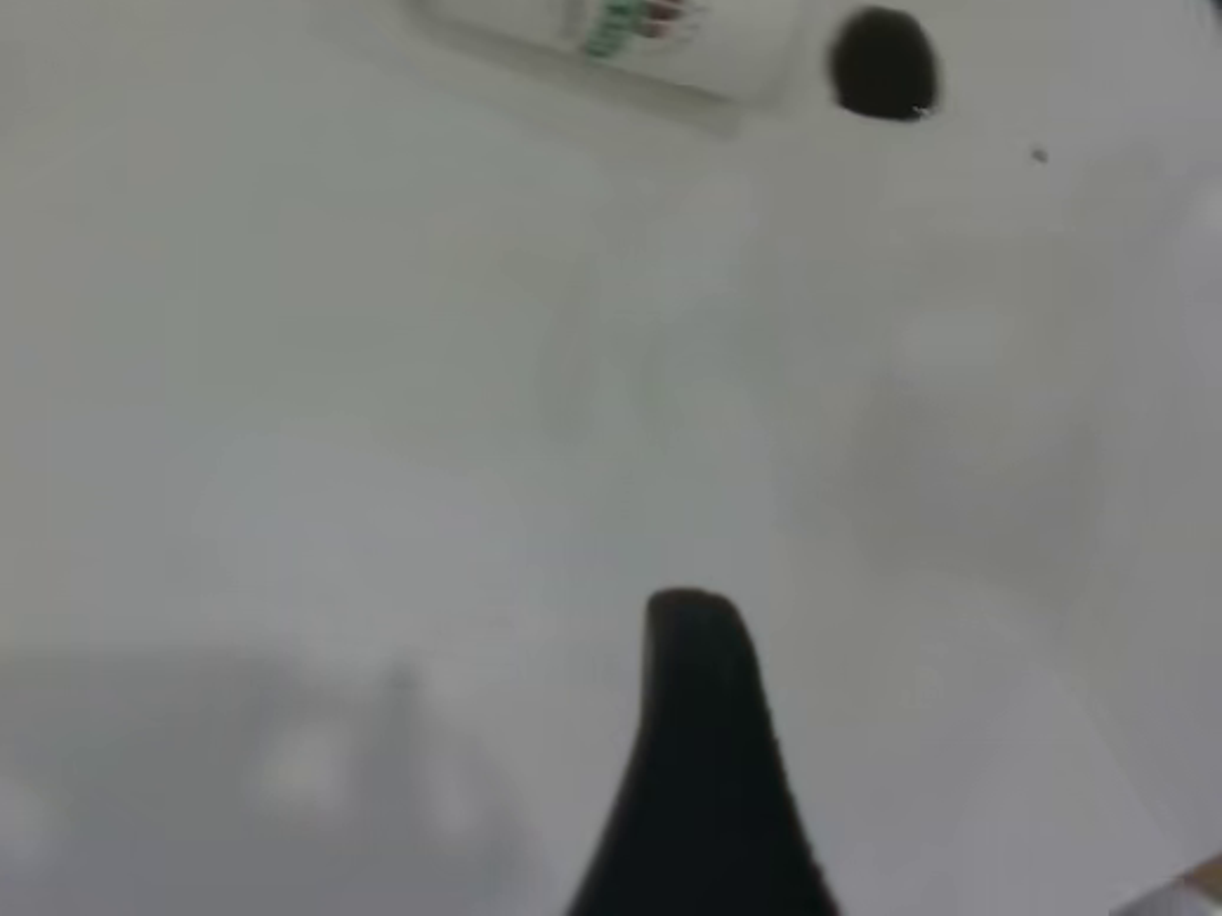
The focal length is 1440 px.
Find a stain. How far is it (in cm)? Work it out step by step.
Location: (883, 64)
Opposite edges: (884, 8), (884, 119)
Span in pixels = 119 - 8 = 111 px
True span ≈ 4.3 cm
Distance from the camera = focal length · true span / span in pixels = 1440 · 4.3 / 111 = 55.8 cm
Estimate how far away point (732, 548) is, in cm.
48.6
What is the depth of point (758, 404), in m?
0.50
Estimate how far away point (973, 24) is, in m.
0.54
